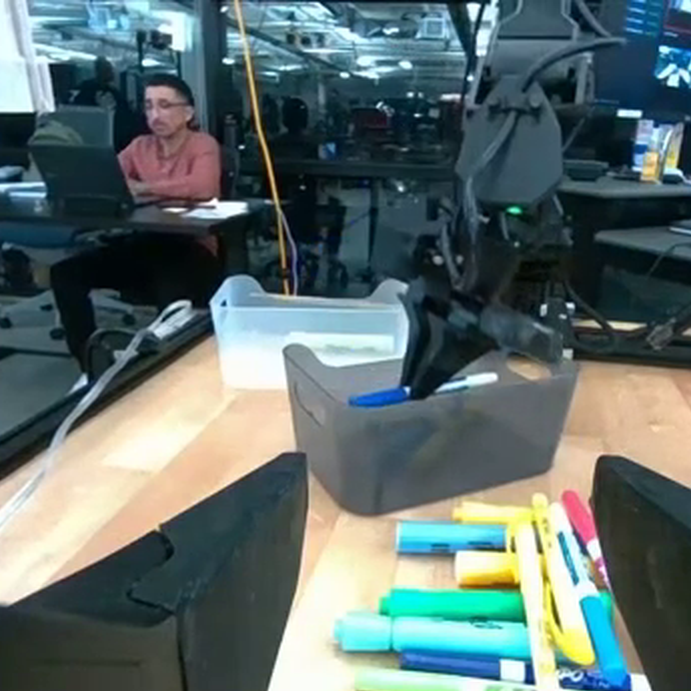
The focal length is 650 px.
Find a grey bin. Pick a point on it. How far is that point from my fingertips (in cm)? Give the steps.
Where the fingertips would meet: at (452, 481), depth ≈ 11.0 cm
Grey bin: at (411, 453), depth ≈ 42.0 cm
Ahead = object depth − fingertip depth = 42.0 − 11.0 = 31.0 cm
Right of the fingertips ≈ 0.3 cm
Down from the fingertips ≈ 3.6 cm
Straight-line distance = √(ahead² + right² + down²) = √(31.0² + 0.3² + 3.6²) = 31.2 cm
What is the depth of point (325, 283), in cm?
350.9
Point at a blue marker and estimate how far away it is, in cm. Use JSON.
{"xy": [423, 537], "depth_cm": 38.8}
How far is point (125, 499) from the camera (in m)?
0.43
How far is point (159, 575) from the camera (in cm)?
6.4
